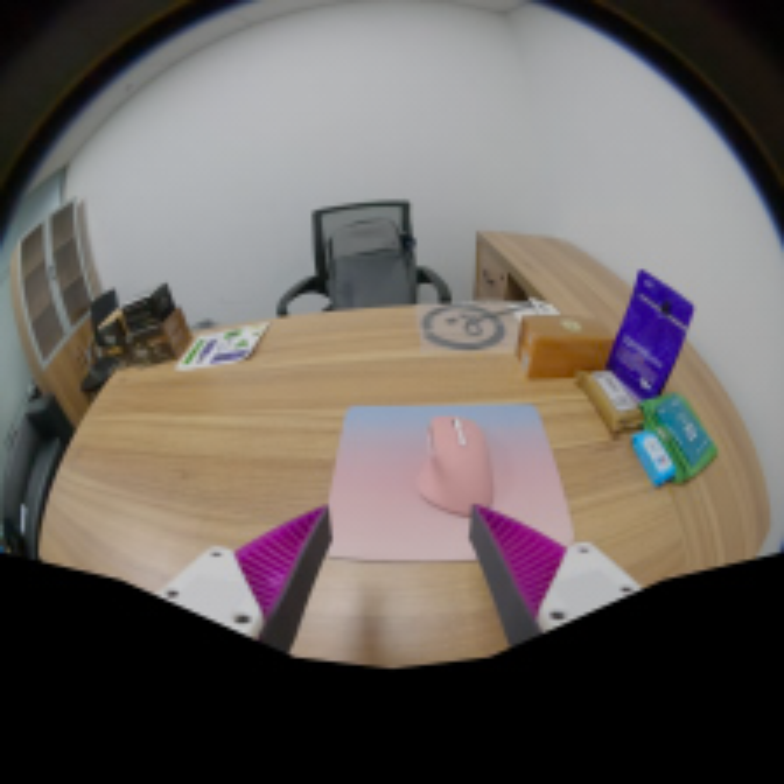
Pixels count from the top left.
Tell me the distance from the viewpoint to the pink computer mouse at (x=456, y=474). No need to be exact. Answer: Roughly 29 centimetres
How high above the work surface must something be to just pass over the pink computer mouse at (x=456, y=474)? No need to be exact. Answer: Roughly 5 centimetres
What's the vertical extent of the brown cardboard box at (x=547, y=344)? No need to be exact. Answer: Roughly 8 centimetres
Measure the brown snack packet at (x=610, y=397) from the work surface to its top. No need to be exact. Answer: Roughly 4 centimetres
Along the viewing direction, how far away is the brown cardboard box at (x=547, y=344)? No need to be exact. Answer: Roughly 40 centimetres
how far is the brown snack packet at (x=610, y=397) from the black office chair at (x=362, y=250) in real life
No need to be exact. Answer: Roughly 102 centimetres
